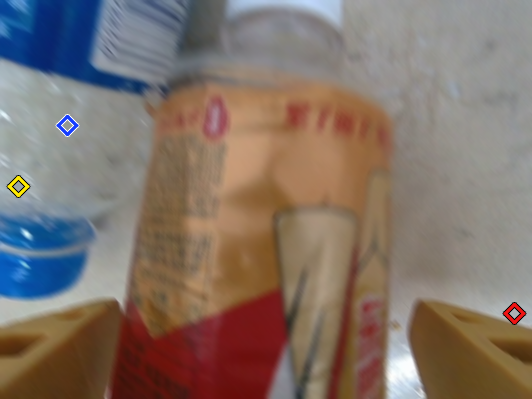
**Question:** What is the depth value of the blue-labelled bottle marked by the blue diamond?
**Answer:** 0.078 metres, roughly.

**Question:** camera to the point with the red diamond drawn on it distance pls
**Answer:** Somewhere near 0.100 metres.

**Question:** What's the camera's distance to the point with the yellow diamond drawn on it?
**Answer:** Somewhere near 0.082 metres.

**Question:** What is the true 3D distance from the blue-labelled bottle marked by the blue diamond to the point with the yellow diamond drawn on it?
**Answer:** About 0.021 metres apart.

